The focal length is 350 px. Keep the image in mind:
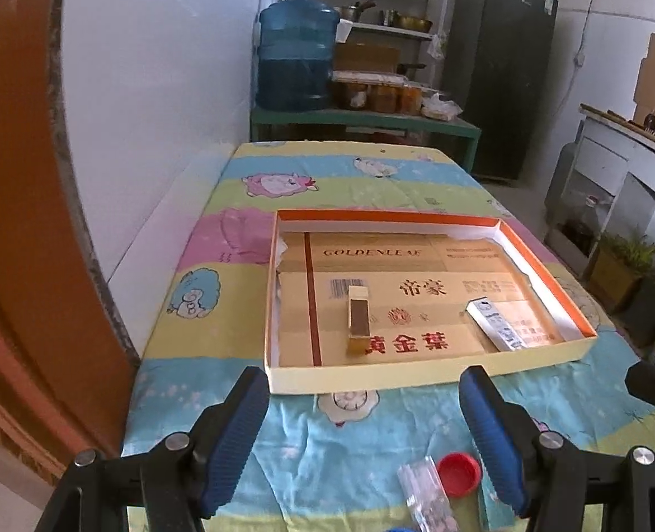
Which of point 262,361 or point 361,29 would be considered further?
point 361,29

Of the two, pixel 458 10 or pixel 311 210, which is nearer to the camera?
pixel 311 210

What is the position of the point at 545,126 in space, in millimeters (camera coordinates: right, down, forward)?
(1525, -1036, 1949)

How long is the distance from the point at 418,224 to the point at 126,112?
352mm

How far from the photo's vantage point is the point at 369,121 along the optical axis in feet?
3.527

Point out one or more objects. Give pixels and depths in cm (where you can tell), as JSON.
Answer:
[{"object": "teal box", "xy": [494, 512], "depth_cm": 15.2}, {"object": "shallow cardboard tray", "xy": [415, 379], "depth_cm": 23.7}, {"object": "white wall", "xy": [146, 114], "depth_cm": 25.8}, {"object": "clear plastic case", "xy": [434, 520]}, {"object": "blue water jug", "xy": [295, 53]}, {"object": "white packet", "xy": [499, 324], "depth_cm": 28.5}]

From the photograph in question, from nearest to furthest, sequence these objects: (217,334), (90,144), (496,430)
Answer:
(496,430) < (90,144) < (217,334)

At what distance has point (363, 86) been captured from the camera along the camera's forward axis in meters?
1.074

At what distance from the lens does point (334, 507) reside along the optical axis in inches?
6.68

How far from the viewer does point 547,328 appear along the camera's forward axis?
0.301 metres

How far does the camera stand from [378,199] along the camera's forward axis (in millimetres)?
514

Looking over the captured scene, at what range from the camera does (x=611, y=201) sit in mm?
1100

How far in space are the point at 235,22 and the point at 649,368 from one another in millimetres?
829

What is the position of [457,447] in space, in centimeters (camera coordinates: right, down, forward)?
(8.8, 12.7, 20.3)

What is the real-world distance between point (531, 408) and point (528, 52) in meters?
2.340

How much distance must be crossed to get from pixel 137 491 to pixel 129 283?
0.221m

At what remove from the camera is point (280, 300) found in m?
0.313

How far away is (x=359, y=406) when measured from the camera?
0.230m
